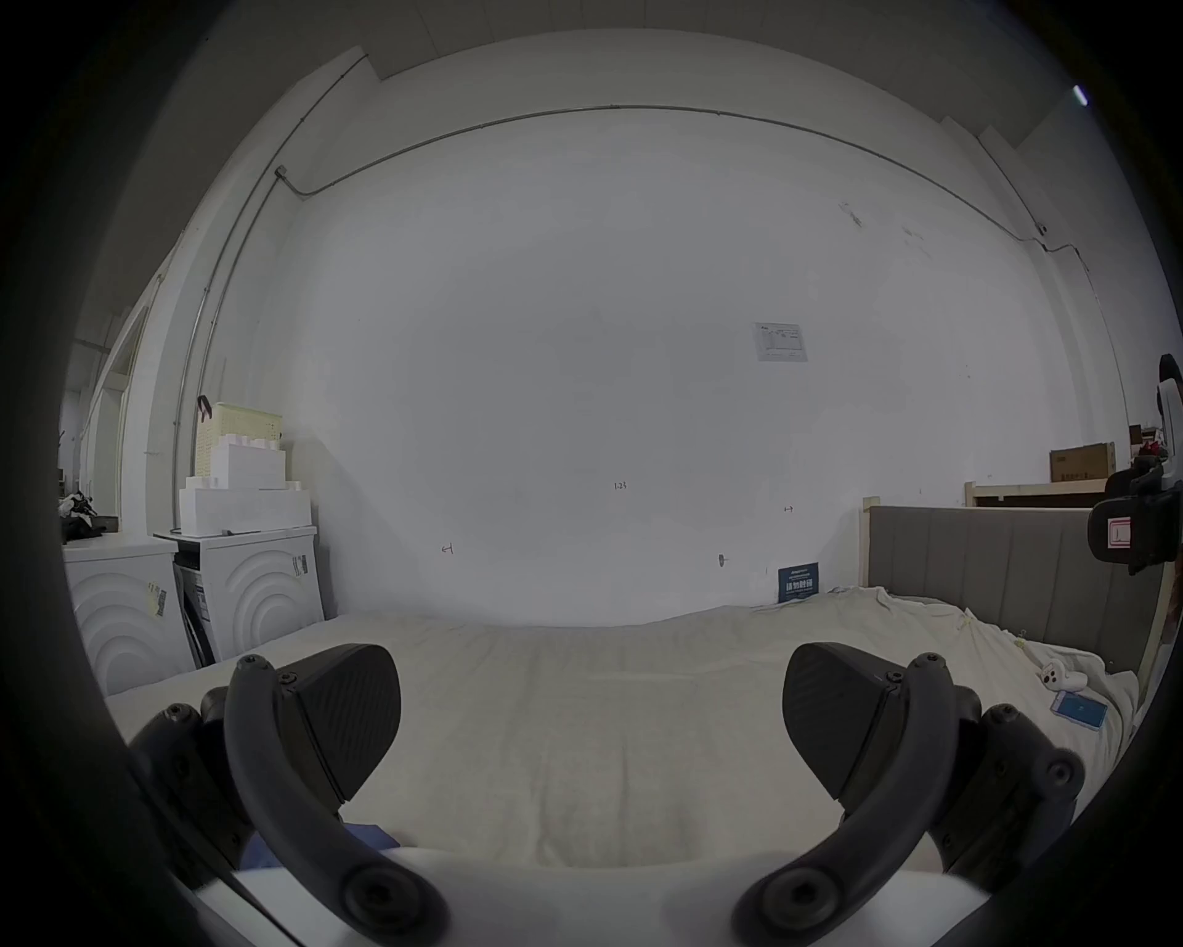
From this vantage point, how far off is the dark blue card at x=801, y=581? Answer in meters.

1.113 metres

